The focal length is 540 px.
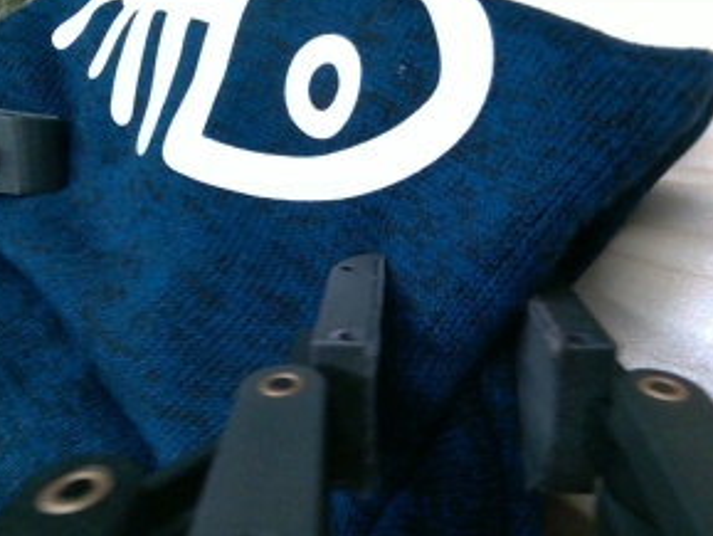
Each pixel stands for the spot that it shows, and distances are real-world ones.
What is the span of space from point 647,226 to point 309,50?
3.11 inches

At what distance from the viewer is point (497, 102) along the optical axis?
0.084m

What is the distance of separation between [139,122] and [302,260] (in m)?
0.070

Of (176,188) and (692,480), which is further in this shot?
(176,188)

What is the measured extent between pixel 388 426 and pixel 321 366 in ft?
0.065

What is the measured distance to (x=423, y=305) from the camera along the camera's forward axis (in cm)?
8.4

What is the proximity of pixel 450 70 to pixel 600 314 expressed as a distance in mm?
58

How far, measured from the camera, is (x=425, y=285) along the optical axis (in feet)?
0.279

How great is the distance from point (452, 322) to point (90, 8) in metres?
0.164

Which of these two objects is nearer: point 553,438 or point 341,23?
point 553,438

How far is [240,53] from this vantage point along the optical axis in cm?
11.2

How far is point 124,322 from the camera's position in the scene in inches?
4.12

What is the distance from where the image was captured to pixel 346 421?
0.228 feet

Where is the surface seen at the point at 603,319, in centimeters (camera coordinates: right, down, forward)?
(5.1, 1.1, 10.7)

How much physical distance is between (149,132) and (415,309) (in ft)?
0.285

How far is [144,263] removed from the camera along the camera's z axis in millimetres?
116

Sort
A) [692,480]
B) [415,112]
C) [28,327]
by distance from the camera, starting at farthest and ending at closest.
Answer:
[28,327]
[415,112]
[692,480]

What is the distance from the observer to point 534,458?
7.7 cm

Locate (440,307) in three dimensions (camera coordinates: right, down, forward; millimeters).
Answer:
(13, 6, 83)

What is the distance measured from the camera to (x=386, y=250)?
9.1 cm

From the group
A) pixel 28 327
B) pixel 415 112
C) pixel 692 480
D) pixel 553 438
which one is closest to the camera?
pixel 692 480

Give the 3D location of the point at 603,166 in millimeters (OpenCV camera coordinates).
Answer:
(36, -15, 77)

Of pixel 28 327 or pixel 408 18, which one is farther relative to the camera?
pixel 28 327
